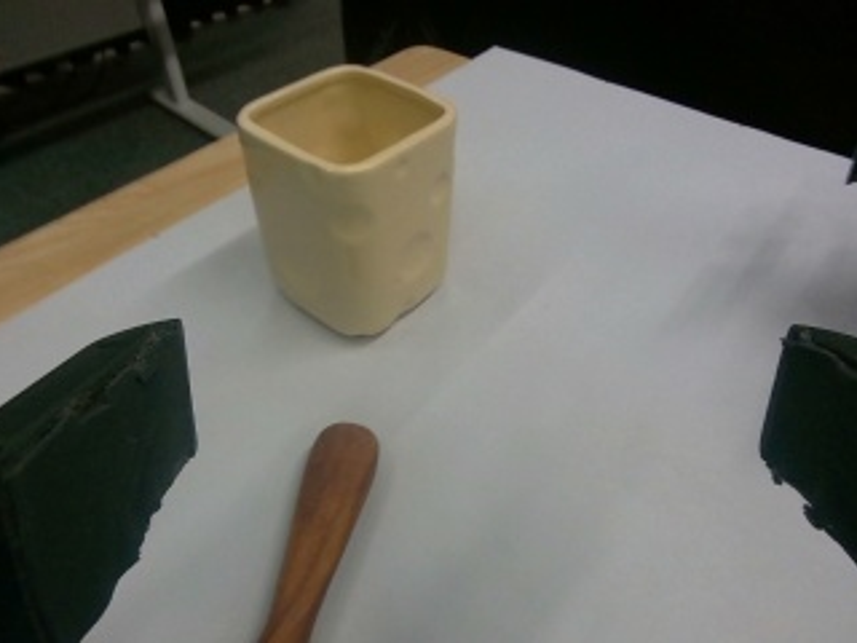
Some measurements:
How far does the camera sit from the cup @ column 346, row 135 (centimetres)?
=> Close to 31.8 centimetres.
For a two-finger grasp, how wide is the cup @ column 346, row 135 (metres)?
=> Looks like 0.098 metres.
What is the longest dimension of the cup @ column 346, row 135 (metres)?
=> Around 0.139 metres, longest side.
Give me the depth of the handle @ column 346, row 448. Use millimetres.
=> I'd estimate 254 millimetres.
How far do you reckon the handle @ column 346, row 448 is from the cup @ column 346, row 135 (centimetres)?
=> My estimate is 17.0 centimetres.
